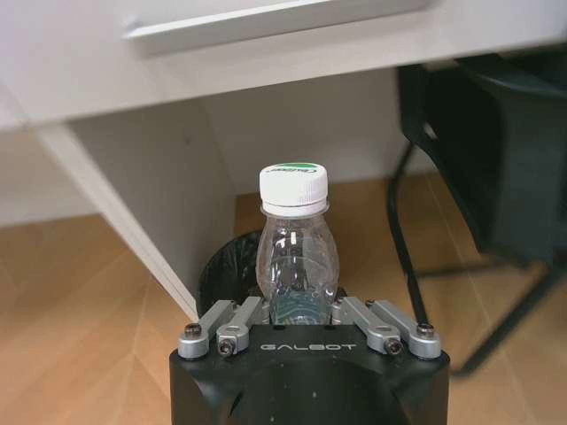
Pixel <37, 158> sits 99.6 centimetres from the camera.
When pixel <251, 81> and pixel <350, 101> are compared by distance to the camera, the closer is pixel <251, 81>.
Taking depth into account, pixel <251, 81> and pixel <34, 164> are 99.9 centimetres apart.
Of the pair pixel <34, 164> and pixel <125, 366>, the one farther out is pixel <34, 164>.
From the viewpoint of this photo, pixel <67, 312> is 91.7 centimetres away.
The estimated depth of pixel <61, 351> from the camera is 85.0 centimetres.
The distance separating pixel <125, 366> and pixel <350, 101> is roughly 83.9 centimetres.
